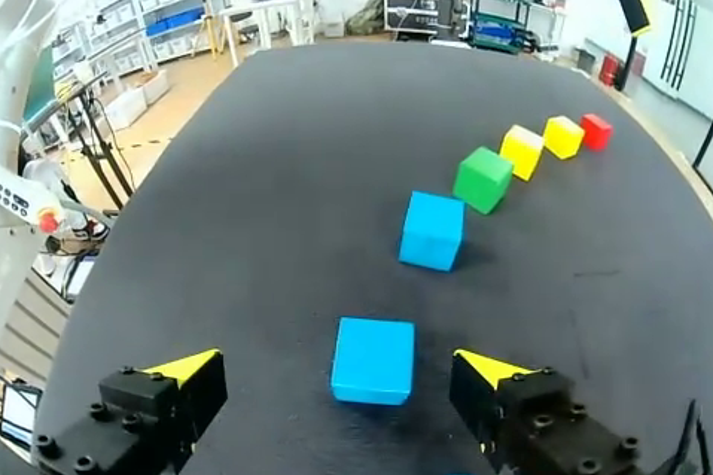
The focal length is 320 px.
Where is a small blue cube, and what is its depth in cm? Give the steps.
Pixel: (375, 361)
Edge pixels: (333, 358), (412, 365)
Apparent span = sqrt((412 - 333)**2 + (365 - 358)**2) = 79 px
Real span ~ 3.0 cm
Depth = focal length * real span / apparent span = 320 * 3.0 / 79 = 12.2 cm
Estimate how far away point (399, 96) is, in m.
0.32
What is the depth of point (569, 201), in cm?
20.8
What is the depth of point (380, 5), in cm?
305.0
